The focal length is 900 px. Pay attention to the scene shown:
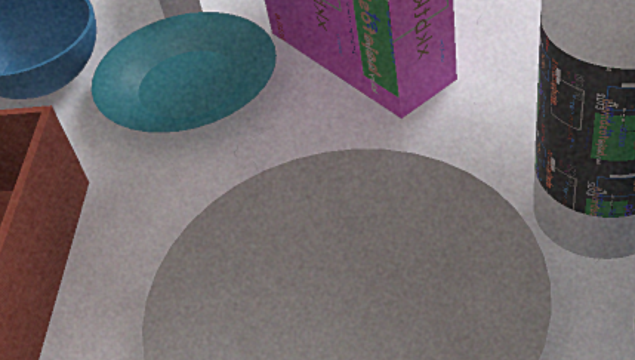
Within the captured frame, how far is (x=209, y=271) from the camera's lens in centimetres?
58.3

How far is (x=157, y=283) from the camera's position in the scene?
57.7cm

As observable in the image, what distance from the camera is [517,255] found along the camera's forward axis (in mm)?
551

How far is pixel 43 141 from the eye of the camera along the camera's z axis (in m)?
0.602

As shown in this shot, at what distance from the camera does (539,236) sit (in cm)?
57.5
